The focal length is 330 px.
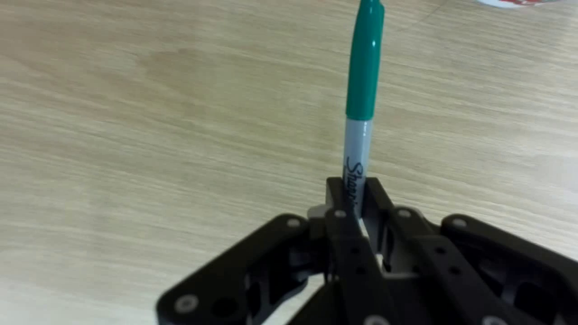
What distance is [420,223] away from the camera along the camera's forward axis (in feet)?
0.400

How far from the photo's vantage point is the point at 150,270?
1.009ft

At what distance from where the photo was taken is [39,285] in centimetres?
31.6

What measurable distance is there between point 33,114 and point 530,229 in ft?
1.342

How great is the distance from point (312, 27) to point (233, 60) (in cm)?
5.8

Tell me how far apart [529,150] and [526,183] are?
2.9cm

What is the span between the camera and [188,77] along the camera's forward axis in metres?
0.233

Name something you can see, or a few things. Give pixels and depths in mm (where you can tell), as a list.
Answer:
- pen [364, 62]: 136 mm
- mug [508, 3]

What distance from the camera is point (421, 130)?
0.249 m

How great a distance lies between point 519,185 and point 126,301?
37.0 centimetres

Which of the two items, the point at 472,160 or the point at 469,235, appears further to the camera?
the point at 472,160

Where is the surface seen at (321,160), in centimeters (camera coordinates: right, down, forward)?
(2.3, -0.3, 25.9)

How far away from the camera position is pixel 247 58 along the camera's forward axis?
227mm

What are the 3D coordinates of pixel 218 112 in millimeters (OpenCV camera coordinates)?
(-54, -38, 244)

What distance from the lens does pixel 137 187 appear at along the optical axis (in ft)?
0.888

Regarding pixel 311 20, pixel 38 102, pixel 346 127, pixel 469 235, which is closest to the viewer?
pixel 469 235

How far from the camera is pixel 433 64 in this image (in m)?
0.229

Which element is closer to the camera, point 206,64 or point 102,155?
point 206,64
